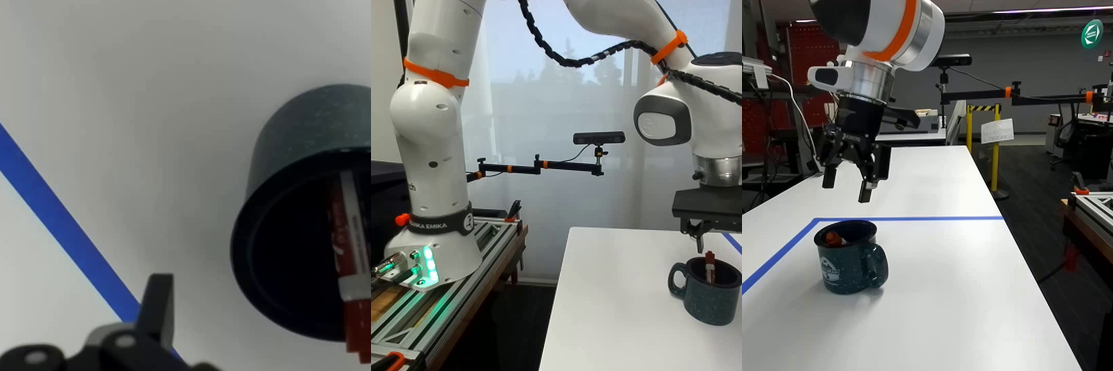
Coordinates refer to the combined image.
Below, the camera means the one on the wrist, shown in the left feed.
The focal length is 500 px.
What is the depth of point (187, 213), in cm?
32.0
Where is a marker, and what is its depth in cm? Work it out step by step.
Pixel: (354, 267)
Edge pixels: (337, 186), (369, 362)
Size in the image = √((369 - 337)² + (362 - 186)²) = 179 px
Actual size ≈ 8.0 cm
Distance = focal length × actual size / size in the image = 500 × 8.0 / 179 = 22.3 cm
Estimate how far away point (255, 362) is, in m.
0.391
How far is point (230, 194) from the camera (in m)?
0.306
